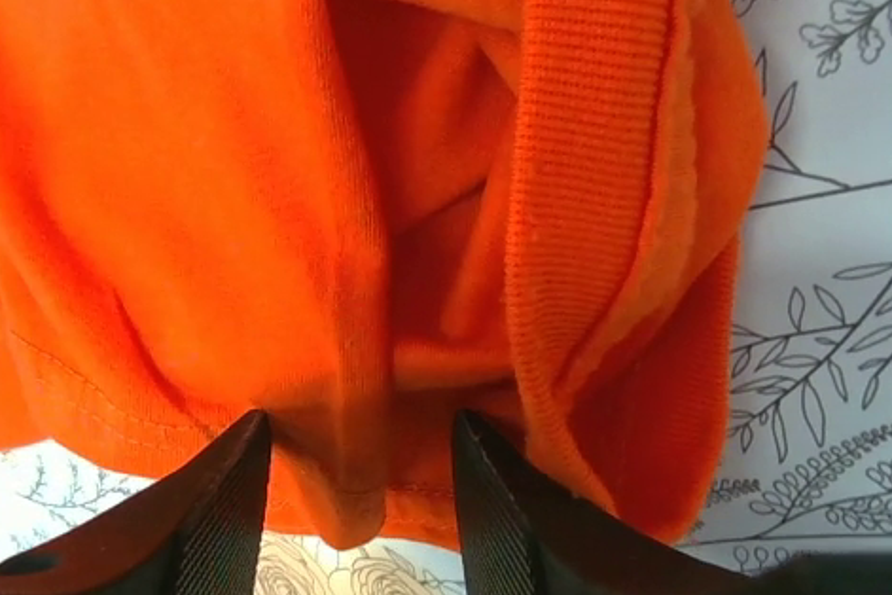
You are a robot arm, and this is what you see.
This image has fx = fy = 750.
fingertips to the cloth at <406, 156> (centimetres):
5.6
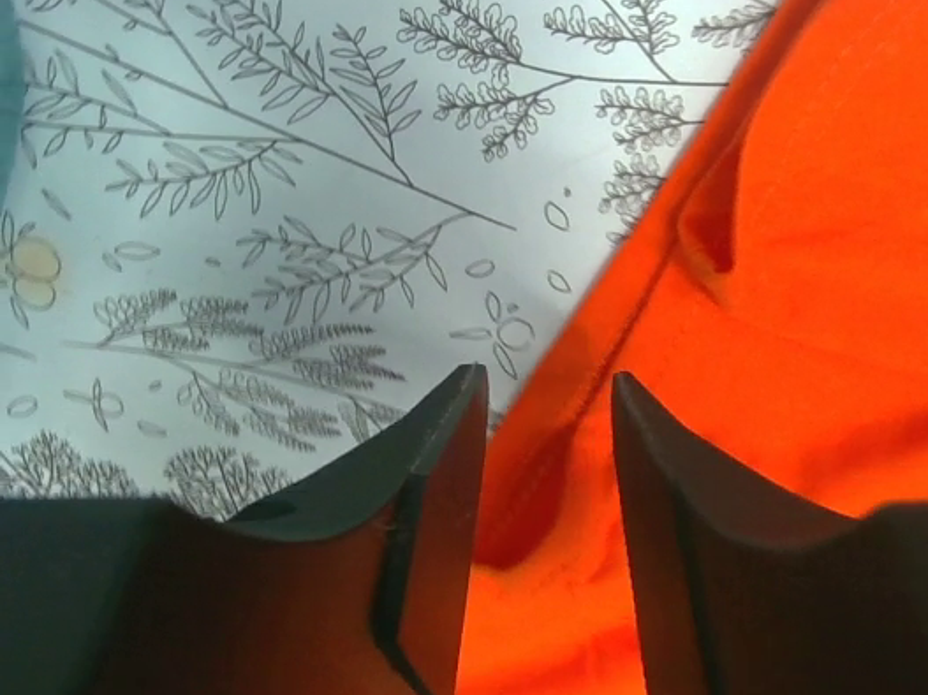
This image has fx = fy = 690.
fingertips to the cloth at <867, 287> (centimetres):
7.7
